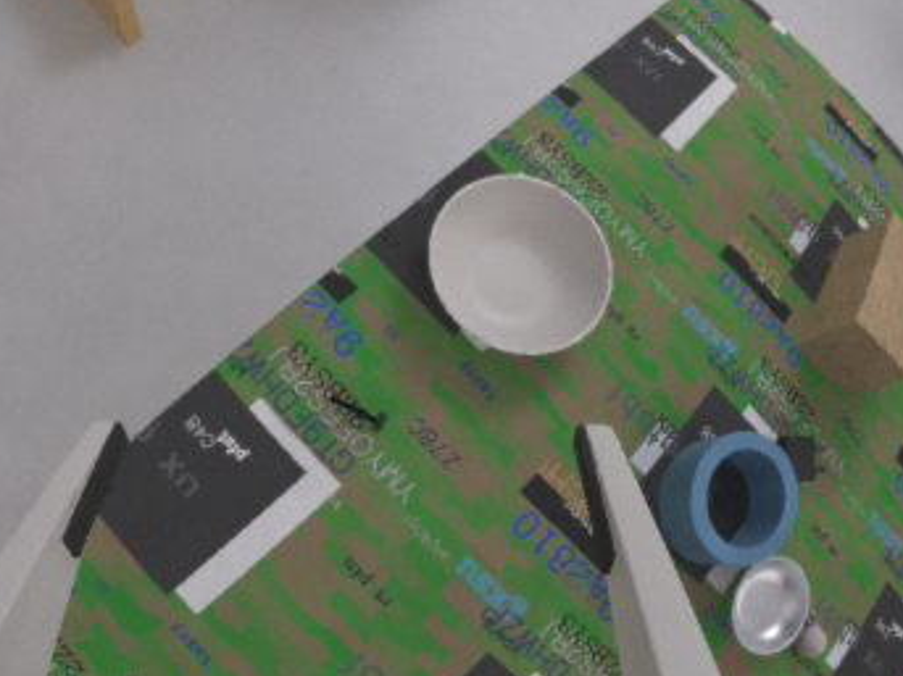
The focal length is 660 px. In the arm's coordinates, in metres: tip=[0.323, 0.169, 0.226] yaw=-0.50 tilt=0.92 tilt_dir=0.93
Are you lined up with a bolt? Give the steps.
Bolt: at (377, 422)
Spot straight below the gripper: (321, 485)
Gap right in the image ≈ 0.038 m
Gap up in the image ≈ 0.043 m
Image right, in the arm's axes = (cos(yaw), sin(yaw)) = (cos(-0.50), sin(-0.50)) = (0.878, -0.479)
Image up, in the arm's axes = (-sin(yaw), cos(yaw)) = (0.479, 0.878)
Move = gap right × image right + gap up × image up = 0.038 × (0.878, -0.479) + 0.043 × (0.479, 0.878) = (0.054, 0.020) m
Target = tip + move = (0.323, 0.169) + (0.054, 0.020) = (0.377, 0.189) m
Distance to move = √(0.054² + 0.020²) = 0.058 m
Lined up (within 0.02 m)? 0.058 ≥ 0.02, so no
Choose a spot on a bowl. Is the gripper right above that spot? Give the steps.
Bowl: at (519, 264)
Spot straight below the gripper: (321, 485)
Gap right in the image ≈ 0.150 m
Gap up in the image ≈ 0.168 m
Image right, in the arm's axes = (cos(yaw), sin(yaw)) = (cos(-0.50), sin(-0.50)) = (0.878, -0.479)
Image up, in the arm's axes = (-sin(yaw), cos(yaw)) = (0.479, 0.878)
Move = gap right × image right + gap up × image up = 0.150 × (0.878, -0.479) + 0.168 × (0.479, 0.878) = (0.212, 0.076) m
Target = tip + move = (0.323, 0.169) + (0.212, 0.076) = (0.535, 0.245) m
Distance to move = √(0.212² + 0.076²) = 0.225 m
Lined up (within 0.02 m)? 0.225 ≥ 0.02, so no
